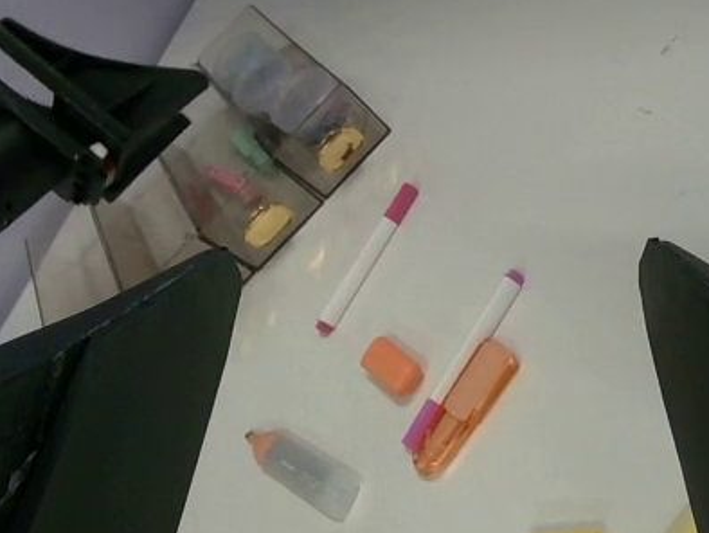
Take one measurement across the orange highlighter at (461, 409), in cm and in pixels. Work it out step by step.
True size ≈ 8.7 cm
Edge pixels: (418, 473), (505, 347)
Apparent size = √((505 - 418)² + (473 - 347)²) = 153 px
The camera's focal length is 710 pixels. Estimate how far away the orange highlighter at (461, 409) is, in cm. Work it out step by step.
Distance = focal length · true size / apparent size = 710 · 8.7 / 153 = 40.4 cm
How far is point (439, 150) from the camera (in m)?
0.538
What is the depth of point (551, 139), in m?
0.488
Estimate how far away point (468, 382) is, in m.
0.406
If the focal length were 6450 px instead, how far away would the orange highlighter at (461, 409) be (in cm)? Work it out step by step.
Distance = focal length · true size / apparent size = 6450 · 8.7 / 153 = 366.8 cm
